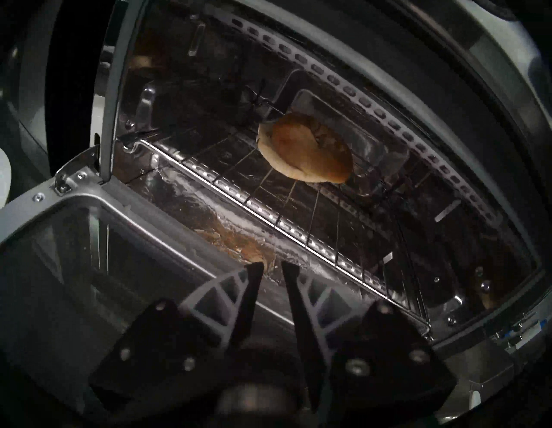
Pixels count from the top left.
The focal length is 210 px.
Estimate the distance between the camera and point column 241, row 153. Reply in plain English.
About 32.4 cm.
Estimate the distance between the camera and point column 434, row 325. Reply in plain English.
About 16.7 cm.
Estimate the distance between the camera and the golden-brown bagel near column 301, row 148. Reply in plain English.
About 18.9 cm.
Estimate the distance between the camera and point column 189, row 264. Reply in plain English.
About 14.9 cm.
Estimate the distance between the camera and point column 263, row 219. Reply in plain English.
About 22.4 cm.
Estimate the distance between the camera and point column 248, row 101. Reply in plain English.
About 34.9 cm.
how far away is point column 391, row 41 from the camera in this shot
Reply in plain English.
7.3 cm.
